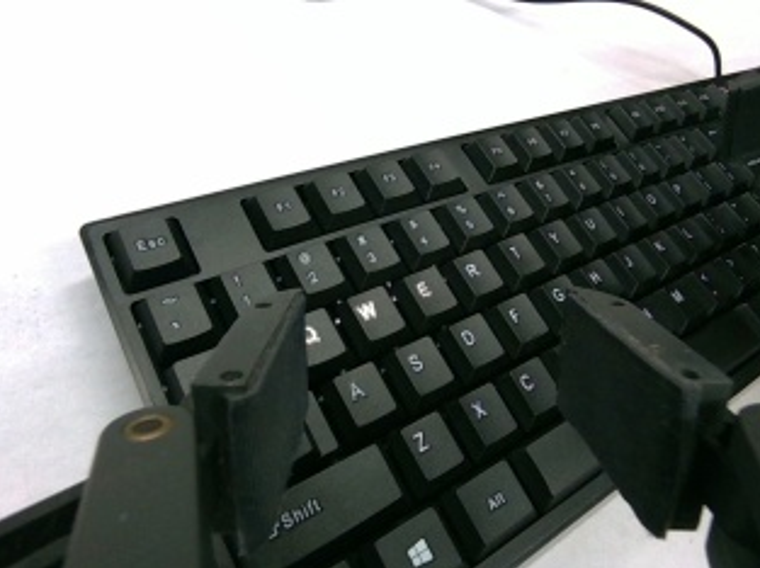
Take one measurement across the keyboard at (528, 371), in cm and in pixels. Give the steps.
Real size: about 13.3 cm
Endpoints: (473, 134), (565, 526)
Size in the image = sqrt((565 - 473)^2 + (526 - 134)^2) = 403 px
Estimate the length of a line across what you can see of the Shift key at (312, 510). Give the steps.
Real size: about 1.7 cm
Endpoints: (298, 483), (335, 552)
Size in the image = sqrt((335 - 298)^2 + (552 - 483)^2) = 78 px
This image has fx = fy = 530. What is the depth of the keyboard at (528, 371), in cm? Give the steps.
Depth = focal length * real size / size in the image = 530 * 13.3 / 403 = 17.5 cm
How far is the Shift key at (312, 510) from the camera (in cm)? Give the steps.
Depth = focal length * real size / size in the image = 530 * 1.7 / 78 = 11.6 cm
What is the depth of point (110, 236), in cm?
13.8
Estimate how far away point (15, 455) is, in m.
0.12
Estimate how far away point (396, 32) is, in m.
0.26
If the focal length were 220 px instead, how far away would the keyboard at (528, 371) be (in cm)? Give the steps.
Depth = focal length * real size / size in the image = 220 * 13.3 / 403 = 7.3 cm
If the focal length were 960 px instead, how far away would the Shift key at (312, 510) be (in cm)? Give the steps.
Depth = focal length * real size / size in the image = 960 * 1.7 / 78 = 20.9 cm
